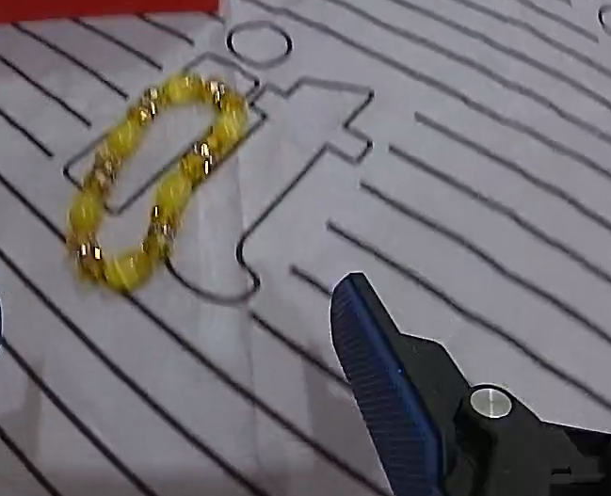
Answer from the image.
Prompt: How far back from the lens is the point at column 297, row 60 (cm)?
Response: 21.7 centimetres.

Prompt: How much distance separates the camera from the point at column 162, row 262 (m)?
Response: 0.173 metres.

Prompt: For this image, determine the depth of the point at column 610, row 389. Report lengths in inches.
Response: 6.1 inches.

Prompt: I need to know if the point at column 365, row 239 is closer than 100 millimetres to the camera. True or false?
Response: False.

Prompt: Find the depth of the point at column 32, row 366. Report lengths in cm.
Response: 15.3 centimetres.

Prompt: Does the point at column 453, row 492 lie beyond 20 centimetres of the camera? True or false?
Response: False.

